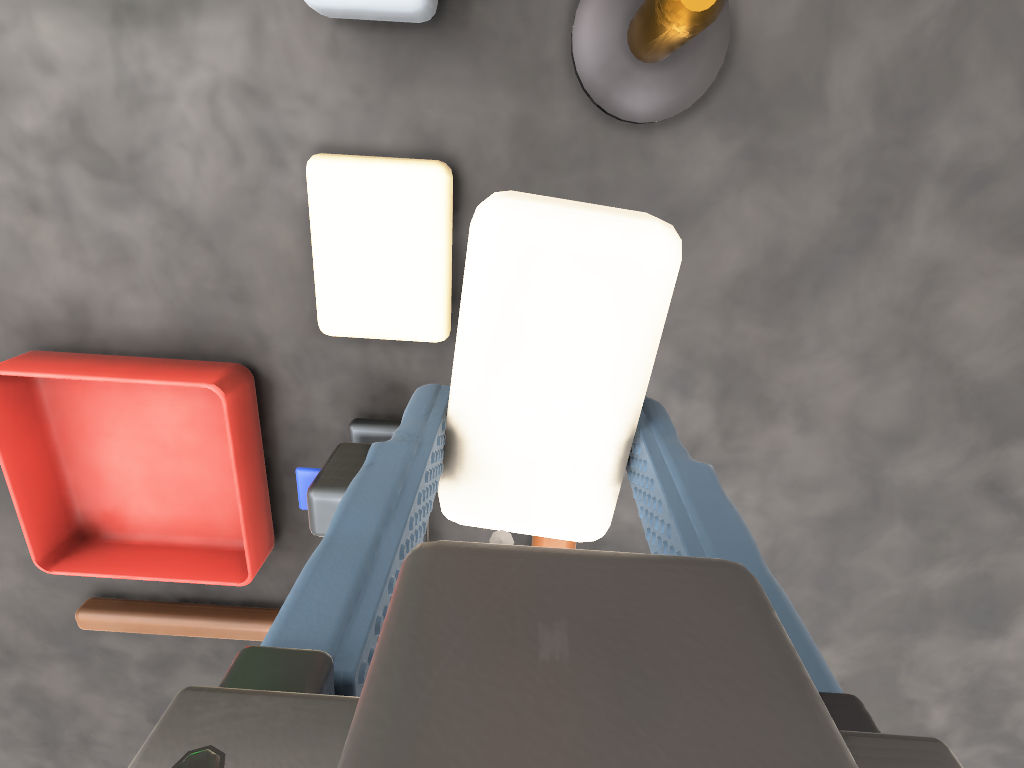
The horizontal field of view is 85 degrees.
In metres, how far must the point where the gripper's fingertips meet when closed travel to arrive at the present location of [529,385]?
0.035

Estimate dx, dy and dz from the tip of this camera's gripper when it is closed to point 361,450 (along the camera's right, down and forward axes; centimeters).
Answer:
(-8.5, 2.5, 11.9)

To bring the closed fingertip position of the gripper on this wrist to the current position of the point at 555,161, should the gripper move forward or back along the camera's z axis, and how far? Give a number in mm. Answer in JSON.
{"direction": "forward", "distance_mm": 100}

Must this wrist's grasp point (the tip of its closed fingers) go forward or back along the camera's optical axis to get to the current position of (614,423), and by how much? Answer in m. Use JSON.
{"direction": "back", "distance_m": 0.030}

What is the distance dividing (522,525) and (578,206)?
3.29 inches

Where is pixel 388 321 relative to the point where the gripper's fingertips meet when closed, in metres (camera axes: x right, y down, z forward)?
(-0.071, -0.042, 0.117)

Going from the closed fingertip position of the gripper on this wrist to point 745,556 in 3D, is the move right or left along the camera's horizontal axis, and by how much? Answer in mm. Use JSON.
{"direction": "right", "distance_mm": 34}

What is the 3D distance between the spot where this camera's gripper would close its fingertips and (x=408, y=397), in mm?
163

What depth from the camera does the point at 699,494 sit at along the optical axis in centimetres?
11.6

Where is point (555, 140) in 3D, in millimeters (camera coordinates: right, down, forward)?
(21, -116, 265)

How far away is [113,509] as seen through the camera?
1.143ft

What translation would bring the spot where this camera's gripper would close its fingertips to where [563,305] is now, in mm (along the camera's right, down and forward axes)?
(4, -28, -41)

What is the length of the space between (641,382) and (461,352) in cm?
4.4

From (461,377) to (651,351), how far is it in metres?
0.046

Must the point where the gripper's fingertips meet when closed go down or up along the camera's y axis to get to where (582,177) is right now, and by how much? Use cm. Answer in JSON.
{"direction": "up", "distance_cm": 11.0}

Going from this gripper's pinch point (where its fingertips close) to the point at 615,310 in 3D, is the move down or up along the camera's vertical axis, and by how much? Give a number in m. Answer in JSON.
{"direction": "up", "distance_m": 0.026}

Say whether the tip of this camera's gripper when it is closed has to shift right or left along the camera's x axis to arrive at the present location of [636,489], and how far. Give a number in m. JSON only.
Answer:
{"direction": "right", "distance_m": 0.024}

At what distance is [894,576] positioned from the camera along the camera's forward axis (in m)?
0.354

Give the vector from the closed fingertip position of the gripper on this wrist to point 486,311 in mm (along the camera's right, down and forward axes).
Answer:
(-14, -26, -39)

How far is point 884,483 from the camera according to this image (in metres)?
0.329
